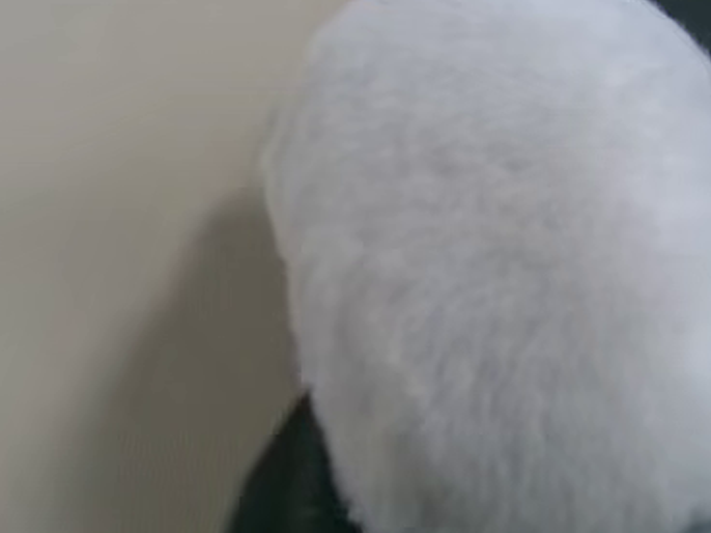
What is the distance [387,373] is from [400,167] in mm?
18

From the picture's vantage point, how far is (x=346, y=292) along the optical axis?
6.4 centimetres

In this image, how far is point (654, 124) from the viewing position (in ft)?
0.20

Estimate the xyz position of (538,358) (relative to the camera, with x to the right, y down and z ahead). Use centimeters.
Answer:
(1.4, 0.7, 5.6)

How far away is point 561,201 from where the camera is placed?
5.9cm

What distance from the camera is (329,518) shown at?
6.2 cm

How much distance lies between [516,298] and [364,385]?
1.4 centimetres

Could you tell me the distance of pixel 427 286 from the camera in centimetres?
6.1

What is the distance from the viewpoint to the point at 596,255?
0.06m

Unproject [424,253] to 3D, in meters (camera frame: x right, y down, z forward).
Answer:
(0.006, -0.001, 0.062)

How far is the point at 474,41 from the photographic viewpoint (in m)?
0.07

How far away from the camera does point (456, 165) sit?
64mm

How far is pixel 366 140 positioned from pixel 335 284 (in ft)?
0.05
